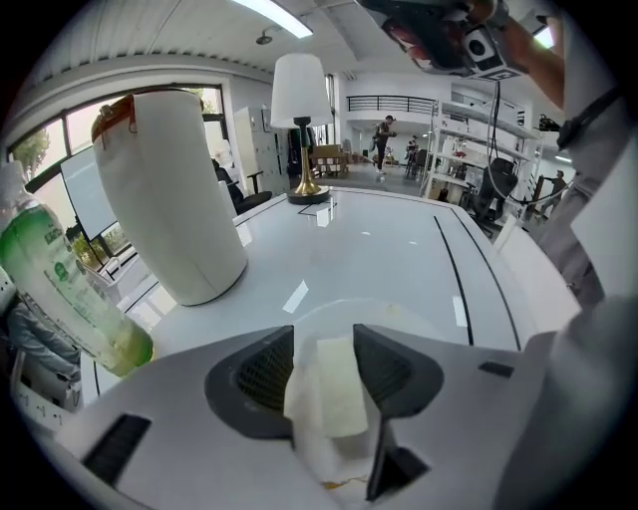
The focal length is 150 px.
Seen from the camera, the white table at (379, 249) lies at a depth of 0.229 m.
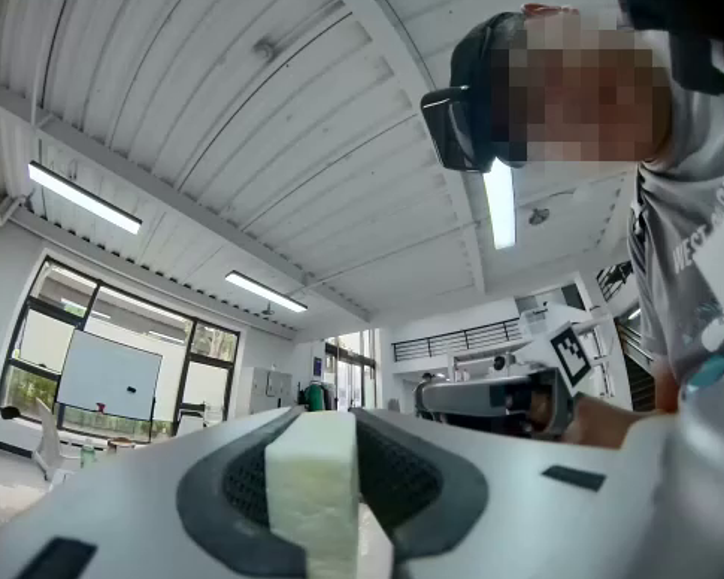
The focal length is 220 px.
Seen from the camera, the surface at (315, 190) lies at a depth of 1.833 m.
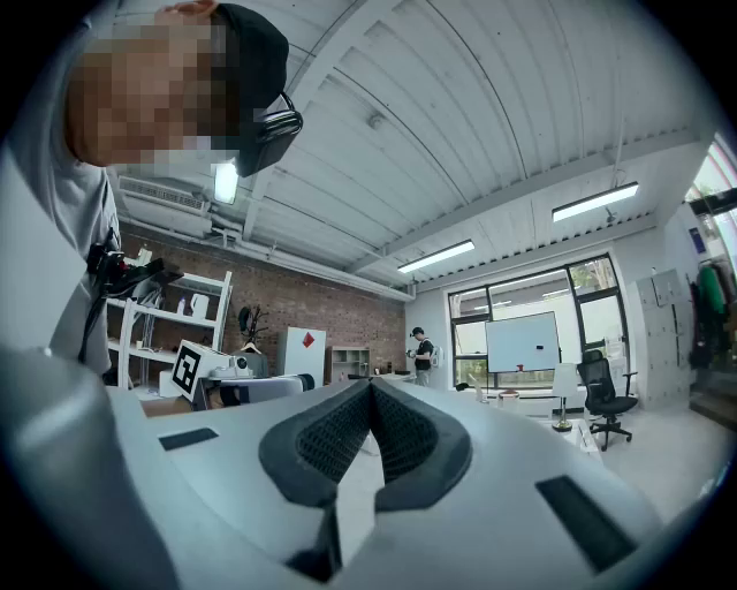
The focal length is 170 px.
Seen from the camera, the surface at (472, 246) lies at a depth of 2.015 m.
